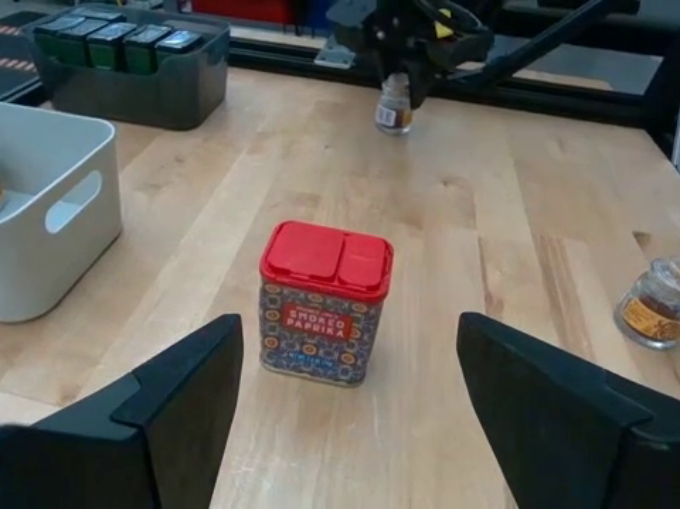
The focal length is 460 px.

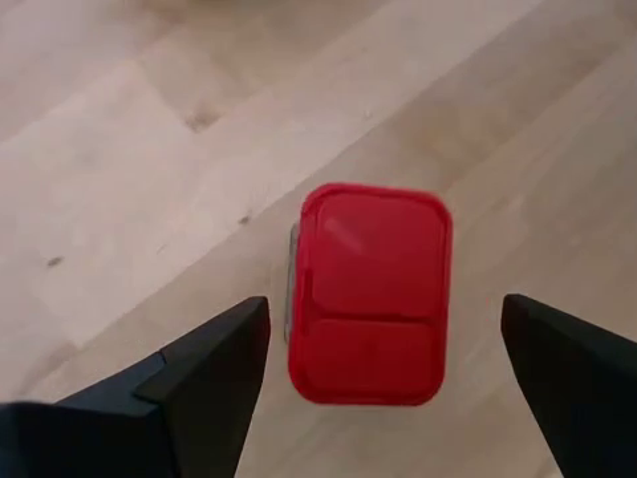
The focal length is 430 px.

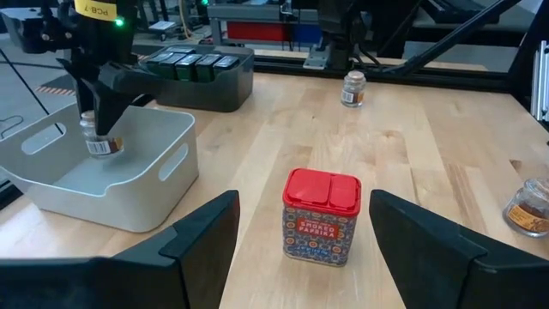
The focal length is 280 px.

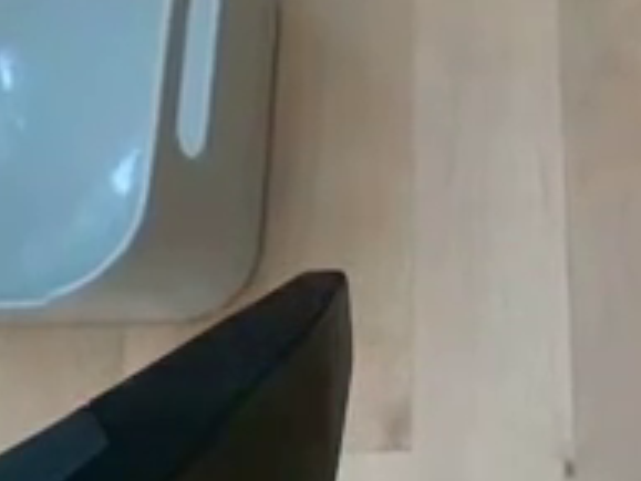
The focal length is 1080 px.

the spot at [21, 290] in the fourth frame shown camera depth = 370mm
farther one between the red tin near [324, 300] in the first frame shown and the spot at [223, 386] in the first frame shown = the red tin near [324, 300] in the first frame shown
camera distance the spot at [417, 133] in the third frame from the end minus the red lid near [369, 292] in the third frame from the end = 91mm
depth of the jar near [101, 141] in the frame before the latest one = 353mm
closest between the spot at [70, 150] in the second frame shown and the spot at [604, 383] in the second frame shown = the spot at [604, 383] in the second frame shown
